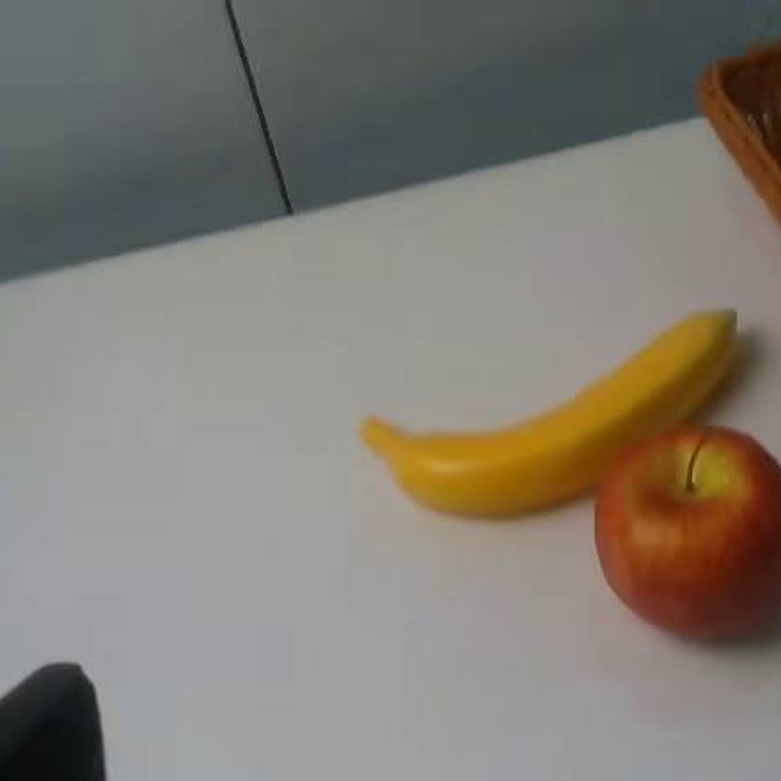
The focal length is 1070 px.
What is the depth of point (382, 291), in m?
0.625
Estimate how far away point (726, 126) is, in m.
0.570
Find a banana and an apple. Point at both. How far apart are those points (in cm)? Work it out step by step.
Banana: at (556, 442), depth ~ 49.0 cm
Apple: at (698, 529), depth ~ 40.1 cm
Offset in the image plane ~ 5.2 cm
Depth offset = 49.0 - 40.1 = 8.9 cm
Distance = sqrt(offset in the image plane**2 + depth offset**2) = sqrt(5.2**2 + 8.9**2) = 10.3 cm
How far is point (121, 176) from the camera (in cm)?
72.5
